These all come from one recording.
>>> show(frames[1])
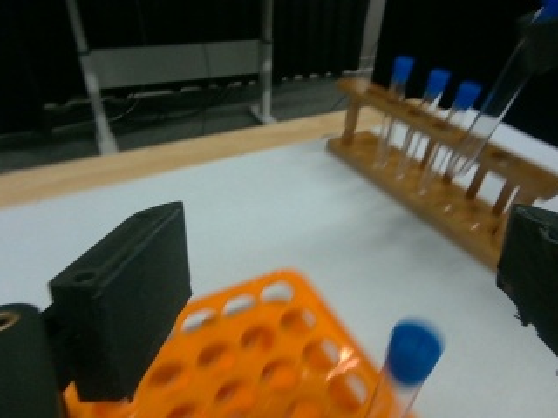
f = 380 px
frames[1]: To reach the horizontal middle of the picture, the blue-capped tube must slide left.
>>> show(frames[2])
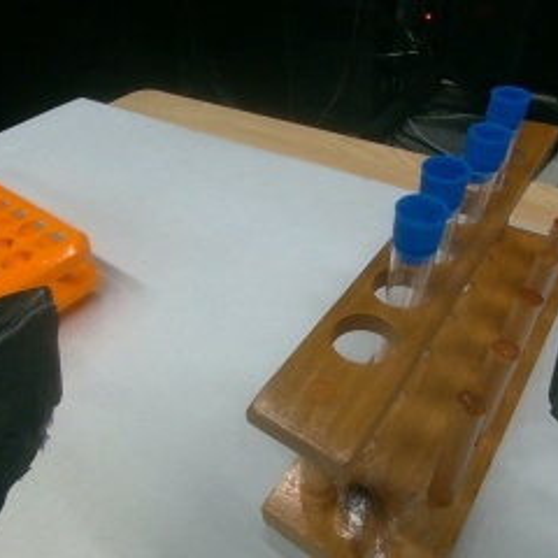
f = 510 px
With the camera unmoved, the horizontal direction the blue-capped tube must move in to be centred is left.
